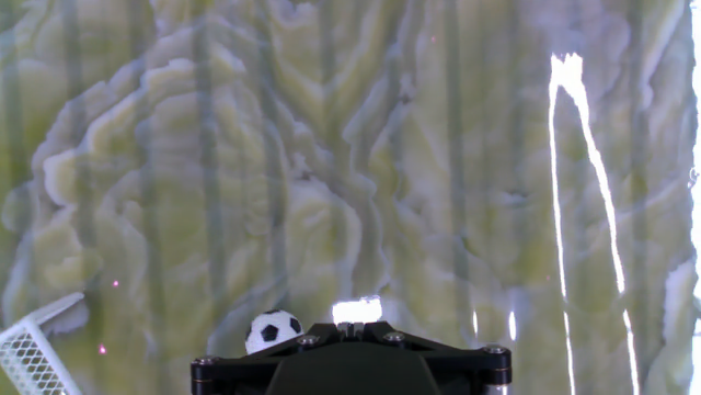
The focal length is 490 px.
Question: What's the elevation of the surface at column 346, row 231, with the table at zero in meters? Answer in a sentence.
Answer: The surface at column 346, row 231 is 0.000 m above the table.

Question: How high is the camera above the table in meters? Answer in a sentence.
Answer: The camera is 0.323 m above the table.

